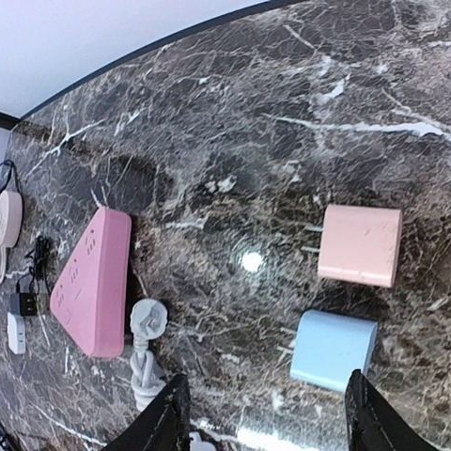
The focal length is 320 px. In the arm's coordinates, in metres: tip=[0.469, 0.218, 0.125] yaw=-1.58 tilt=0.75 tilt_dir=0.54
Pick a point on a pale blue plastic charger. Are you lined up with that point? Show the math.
Pale blue plastic charger: at (334, 343)
Going straight down, the gripper lands at: (333, 344)
Offset right in the picture ≈ 0.001 m
Offset up in the picture ≈ 0.000 m
Picture right, in the arm's axes = (cos(yaw), sin(yaw)) = (cos(-1.58), sin(-1.58)) = (-0.009, -1.000)
Picture up, in the arm's axes = (-sin(yaw), cos(yaw)) = (1.000, -0.009)
Move = offset right × picture right + offset up × picture up = 0.001 × (-0.009, -1.000) + 0.000 × (1.000, -0.009) = (0.000, -0.001) m
Target = tip + move = (0.469, 0.218) + (0.000, -0.001) = (0.469, 0.217) m
Length of the move = √(0.000² + (-0.001)²) = 0.001 m
Lined up (within 0.02 m)? 0.001 < 0.02, so yes
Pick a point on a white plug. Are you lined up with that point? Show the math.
White plug: at (148, 315)
Going straight down, the gripper lands at: (333, 344)
Offset right in the picture ≈ -0.152 m
Offset up in the picture ≈ 0.006 m
Picture right, in the arm's axes = (cos(yaw), sin(yaw)) = (cos(-1.58), sin(-1.58)) = (-0.009, -1.000)
Picture up, in the arm's axes = (-sin(yaw), cos(yaw)) = (1.000, -0.009)
Move = offset right × picture right + offset up × picture up = -0.152 × (-0.009, -1.000) + 0.006 × (1.000, -0.009) = (0.007, 0.152) m
Target = tip + move = (0.469, 0.218) + (0.007, 0.152) = (0.476, 0.370) m
Length of the move = √(0.007² + 0.152²) = 0.152 m
Lined up (within 0.02 m)? 0.152 ≥ 0.02, so no
